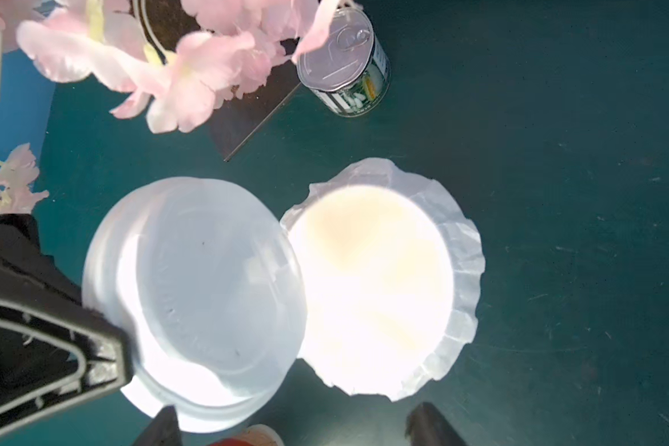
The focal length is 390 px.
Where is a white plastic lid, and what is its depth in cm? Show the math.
Location: (207, 296)
Edge pixels: (148, 185), (249, 416)
Apparent span = sqrt((249 - 148)**2 + (416 - 185)**2) = 252 px
True span ~ 7.9 cm
Depth = focal length * true span / apparent span = 390 * 7.9 / 252 = 12.2 cm
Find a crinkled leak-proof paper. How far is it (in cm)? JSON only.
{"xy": [461, 271], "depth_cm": 17.5}
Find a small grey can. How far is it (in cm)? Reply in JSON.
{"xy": [345, 64], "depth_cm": 34.7}
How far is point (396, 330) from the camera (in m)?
0.184
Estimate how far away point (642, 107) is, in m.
0.287
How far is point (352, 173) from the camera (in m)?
0.209
